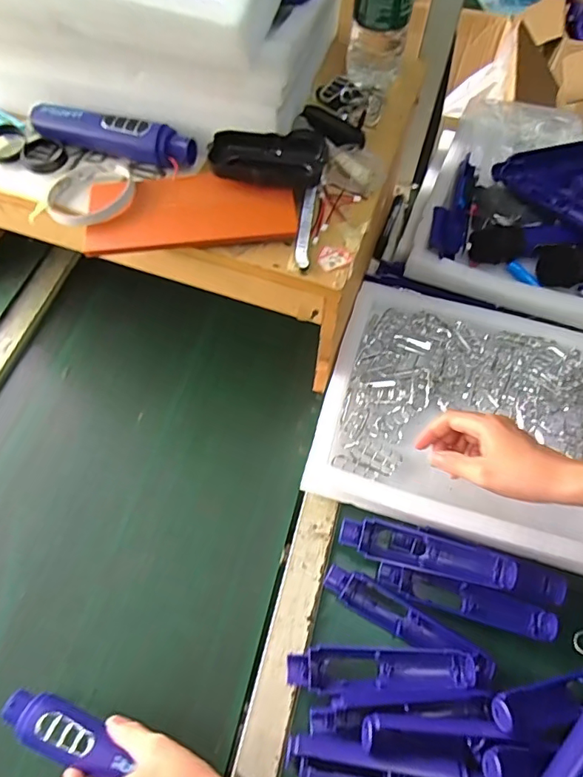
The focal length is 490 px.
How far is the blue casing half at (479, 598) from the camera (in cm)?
49.8
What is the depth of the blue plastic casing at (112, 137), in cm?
49.7
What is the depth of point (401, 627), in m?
0.47
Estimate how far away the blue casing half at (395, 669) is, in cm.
46.5
